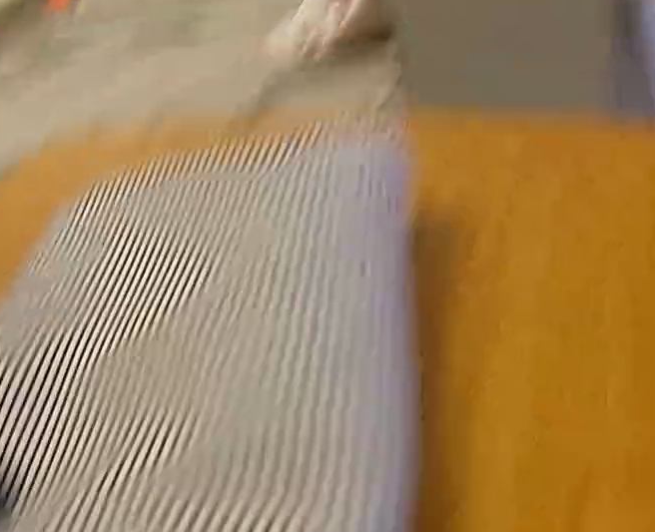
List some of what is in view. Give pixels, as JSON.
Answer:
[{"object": "garment", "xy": [229, 365]}]

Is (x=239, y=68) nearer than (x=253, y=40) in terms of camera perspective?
Yes

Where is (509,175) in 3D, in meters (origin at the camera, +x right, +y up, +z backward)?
(0.108, 0.056, -0.430)

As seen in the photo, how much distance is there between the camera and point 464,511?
0.215 metres

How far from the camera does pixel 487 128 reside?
507mm

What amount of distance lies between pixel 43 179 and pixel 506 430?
0.434 meters

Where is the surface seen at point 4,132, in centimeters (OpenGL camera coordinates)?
(-47.1, 21.8, -103.6)

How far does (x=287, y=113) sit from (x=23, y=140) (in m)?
0.395

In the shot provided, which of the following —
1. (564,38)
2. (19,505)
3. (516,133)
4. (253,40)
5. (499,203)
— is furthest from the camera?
(253,40)

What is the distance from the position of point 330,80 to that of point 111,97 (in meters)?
0.342

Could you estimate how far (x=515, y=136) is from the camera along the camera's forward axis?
48.8 cm

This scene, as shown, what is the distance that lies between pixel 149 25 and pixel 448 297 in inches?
52.43

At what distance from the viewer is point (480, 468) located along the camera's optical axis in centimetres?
23.0

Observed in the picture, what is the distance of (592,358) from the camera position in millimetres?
273

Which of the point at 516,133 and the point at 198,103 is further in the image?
the point at 198,103

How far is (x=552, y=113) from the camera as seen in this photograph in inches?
30.42

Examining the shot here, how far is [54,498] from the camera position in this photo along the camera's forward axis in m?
0.191

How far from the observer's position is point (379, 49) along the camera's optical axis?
3.212ft
